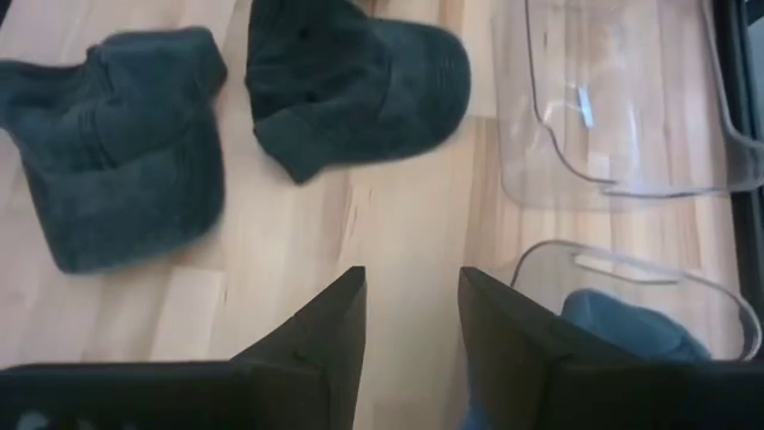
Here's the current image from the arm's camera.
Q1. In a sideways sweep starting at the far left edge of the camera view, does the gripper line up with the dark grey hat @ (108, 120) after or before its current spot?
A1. Before

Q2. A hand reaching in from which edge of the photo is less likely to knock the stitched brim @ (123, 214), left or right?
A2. Right

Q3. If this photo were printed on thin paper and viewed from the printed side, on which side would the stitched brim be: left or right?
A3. Left

